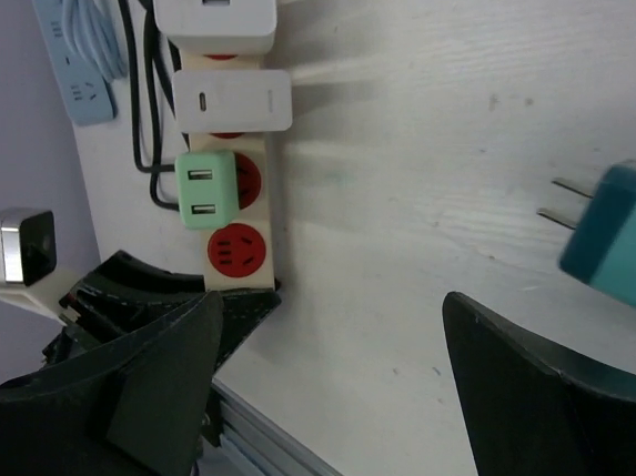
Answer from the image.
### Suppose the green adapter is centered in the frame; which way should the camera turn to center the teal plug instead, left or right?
right

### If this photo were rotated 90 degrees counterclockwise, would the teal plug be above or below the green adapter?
above

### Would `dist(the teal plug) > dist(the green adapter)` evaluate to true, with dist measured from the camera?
no

